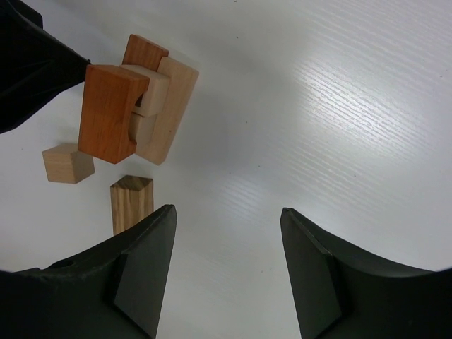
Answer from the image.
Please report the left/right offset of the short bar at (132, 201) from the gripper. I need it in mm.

86 mm left, more or less.

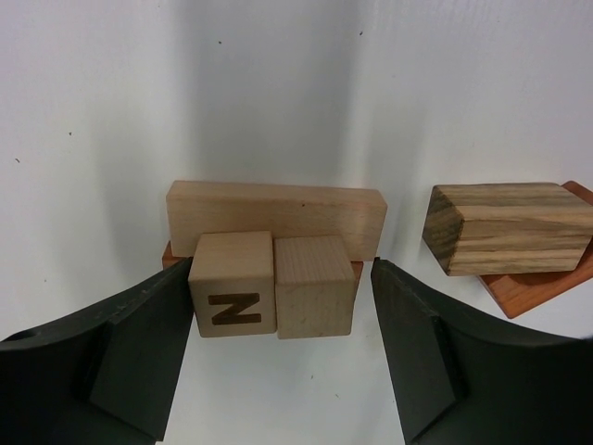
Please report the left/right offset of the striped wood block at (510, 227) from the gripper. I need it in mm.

90 mm right, more or less.

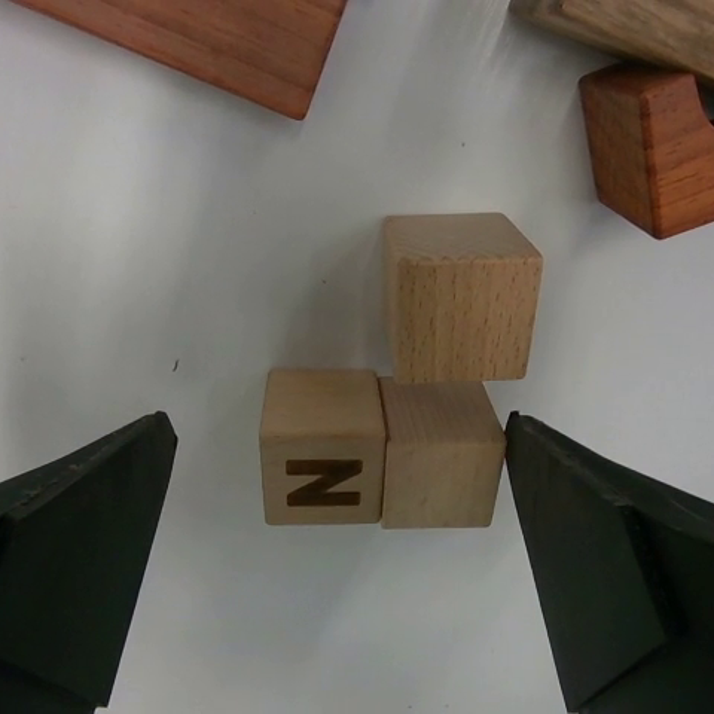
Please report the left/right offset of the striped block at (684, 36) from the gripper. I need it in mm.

61 mm right, more or less.

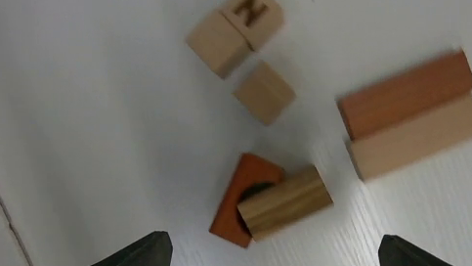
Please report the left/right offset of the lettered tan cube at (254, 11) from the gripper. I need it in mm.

11 mm left, more or less.

